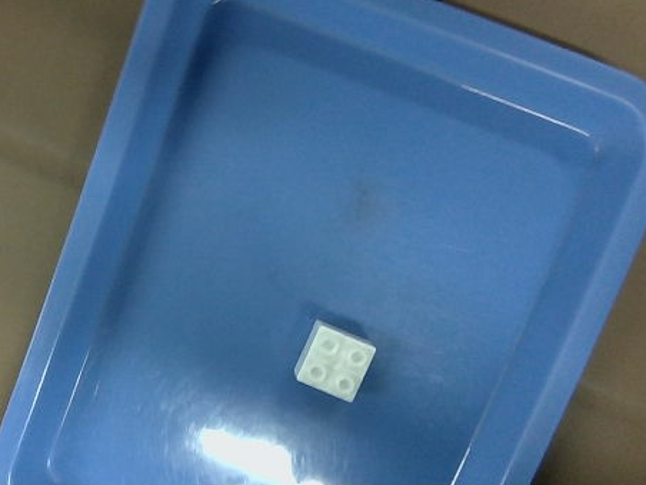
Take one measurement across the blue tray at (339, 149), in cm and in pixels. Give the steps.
True size ~ 27.5 cm
Opposite edges: (76, 213), (570, 396)
Size in pixels = sqrt((570 - 76)**2 + (396 - 213)**2) = 527 px
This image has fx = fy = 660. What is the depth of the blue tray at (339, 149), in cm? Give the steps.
Depth = focal length * true size / size in pixels = 660 * 27.5 / 527 = 34.4 cm
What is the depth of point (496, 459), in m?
0.362
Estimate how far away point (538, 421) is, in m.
0.351
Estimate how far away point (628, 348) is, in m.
0.375
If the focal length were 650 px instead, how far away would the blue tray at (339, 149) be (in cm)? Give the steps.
Depth = focal length * true size / size in pixels = 650 * 27.5 / 527 = 33.9 cm
